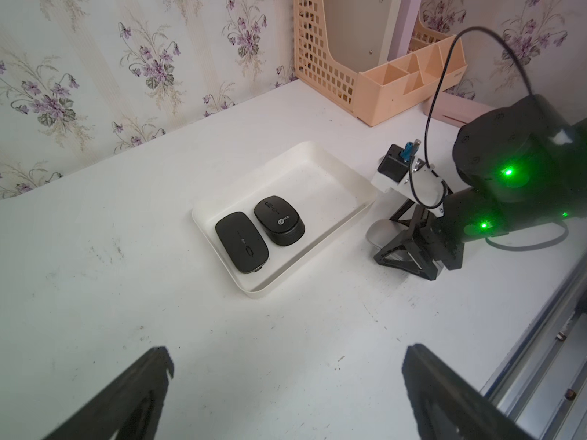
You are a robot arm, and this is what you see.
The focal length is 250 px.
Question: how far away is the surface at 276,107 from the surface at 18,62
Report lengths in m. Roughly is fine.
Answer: about 0.48 m

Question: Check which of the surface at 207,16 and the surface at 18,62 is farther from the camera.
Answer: the surface at 207,16

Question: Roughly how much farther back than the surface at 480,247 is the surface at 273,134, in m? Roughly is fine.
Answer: about 0.18 m

